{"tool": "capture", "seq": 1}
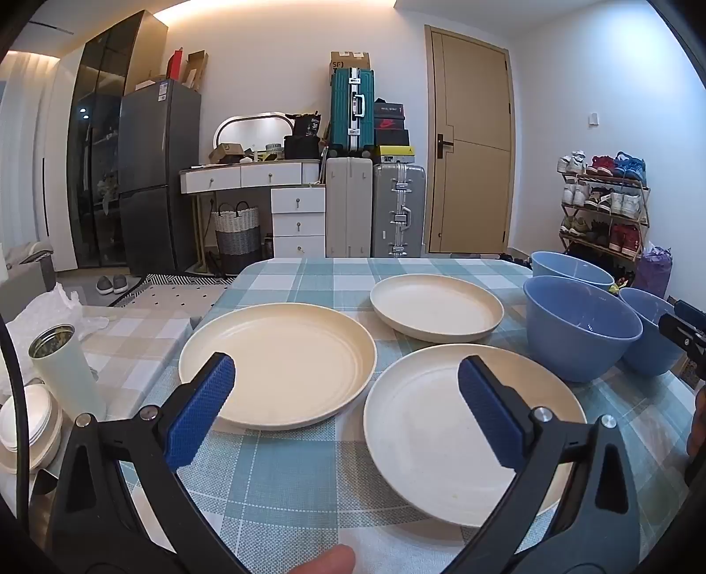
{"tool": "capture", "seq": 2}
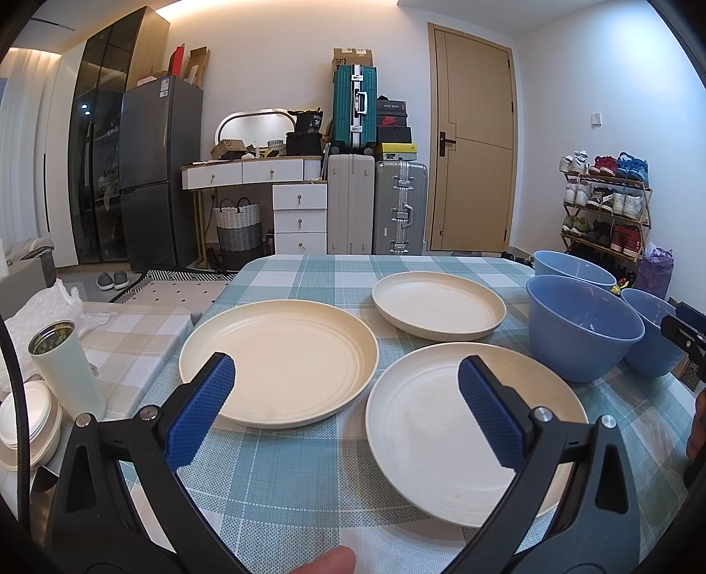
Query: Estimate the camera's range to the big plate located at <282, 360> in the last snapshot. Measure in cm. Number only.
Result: 32.0
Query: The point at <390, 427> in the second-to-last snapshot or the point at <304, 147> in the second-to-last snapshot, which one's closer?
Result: point at <390, 427> in the second-to-last snapshot
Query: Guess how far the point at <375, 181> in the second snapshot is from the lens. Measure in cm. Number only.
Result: 201.8
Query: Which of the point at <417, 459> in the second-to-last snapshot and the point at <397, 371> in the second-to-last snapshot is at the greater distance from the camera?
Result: point at <397, 371> in the second-to-last snapshot
